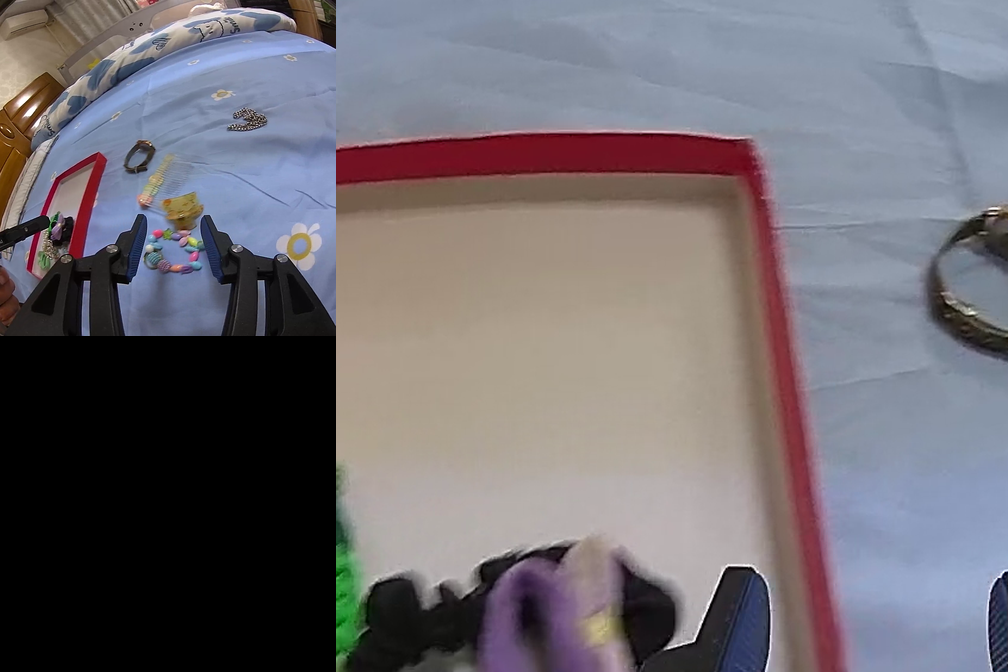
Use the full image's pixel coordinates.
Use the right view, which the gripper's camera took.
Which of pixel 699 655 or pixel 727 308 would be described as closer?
pixel 699 655

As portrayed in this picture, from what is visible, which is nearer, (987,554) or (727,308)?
(987,554)

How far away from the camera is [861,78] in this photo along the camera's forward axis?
32.1cm

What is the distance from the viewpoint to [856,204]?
0.909 feet

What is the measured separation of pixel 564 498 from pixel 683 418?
44 mm

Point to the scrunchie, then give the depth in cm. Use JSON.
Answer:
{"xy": [426, 631], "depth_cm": 15.9}

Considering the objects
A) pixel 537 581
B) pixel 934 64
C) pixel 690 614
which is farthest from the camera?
pixel 934 64

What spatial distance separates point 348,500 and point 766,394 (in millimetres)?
131

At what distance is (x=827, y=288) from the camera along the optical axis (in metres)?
0.25

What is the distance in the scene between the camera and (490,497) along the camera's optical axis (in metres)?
0.20

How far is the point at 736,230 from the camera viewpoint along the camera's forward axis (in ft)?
0.86

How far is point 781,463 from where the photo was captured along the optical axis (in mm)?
203

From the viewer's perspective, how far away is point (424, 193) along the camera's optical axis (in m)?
0.27

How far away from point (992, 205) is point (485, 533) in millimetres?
230

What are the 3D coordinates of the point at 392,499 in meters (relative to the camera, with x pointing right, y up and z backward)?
(-0.084, -0.044, -0.202)

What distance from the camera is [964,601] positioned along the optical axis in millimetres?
187

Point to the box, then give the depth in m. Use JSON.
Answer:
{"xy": [793, 383], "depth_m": 0.199}

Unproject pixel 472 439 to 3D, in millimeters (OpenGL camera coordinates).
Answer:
(-61, -29, -214)

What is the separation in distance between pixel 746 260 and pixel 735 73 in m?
0.11
